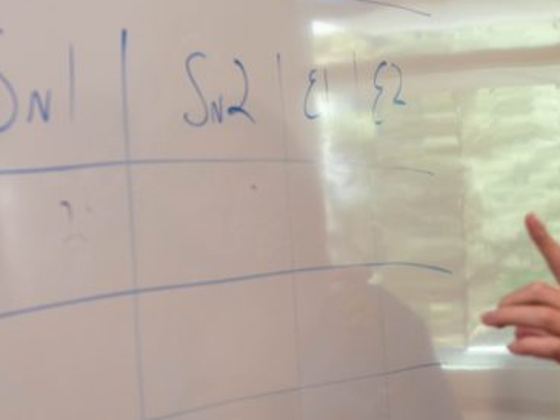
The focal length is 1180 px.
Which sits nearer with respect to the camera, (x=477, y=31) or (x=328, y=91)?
(x=328, y=91)

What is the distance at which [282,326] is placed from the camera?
45.8 inches

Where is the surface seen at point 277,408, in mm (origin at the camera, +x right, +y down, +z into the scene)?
(-2, 194, 1153)

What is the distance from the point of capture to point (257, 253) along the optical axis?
1129mm

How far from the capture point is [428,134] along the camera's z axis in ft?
4.74

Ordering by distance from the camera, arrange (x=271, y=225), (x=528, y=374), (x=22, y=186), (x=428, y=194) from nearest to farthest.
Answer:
(x=22, y=186), (x=271, y=225), (x=428, y=194), (x=528, y=374)

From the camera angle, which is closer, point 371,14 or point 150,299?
point 150,299

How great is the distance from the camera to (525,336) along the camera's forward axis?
2.70 feet

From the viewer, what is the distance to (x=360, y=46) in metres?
1.30

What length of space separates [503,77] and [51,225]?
91 cm

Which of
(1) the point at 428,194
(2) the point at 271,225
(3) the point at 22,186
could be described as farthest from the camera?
(1) the point at 428,194

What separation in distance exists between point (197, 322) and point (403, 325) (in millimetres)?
392

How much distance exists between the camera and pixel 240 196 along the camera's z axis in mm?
1105

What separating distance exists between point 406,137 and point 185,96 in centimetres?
42

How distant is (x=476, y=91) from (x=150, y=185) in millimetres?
692

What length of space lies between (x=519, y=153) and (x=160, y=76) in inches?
31.9

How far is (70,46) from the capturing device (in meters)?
0.94

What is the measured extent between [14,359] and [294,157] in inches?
15.8

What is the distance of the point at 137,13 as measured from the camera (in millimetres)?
998

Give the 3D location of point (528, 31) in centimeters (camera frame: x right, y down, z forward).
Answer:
(36, -26, 172)

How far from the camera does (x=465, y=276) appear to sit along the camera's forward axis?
1.52 metres

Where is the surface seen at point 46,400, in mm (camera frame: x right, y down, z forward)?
(-173, 143, 902)
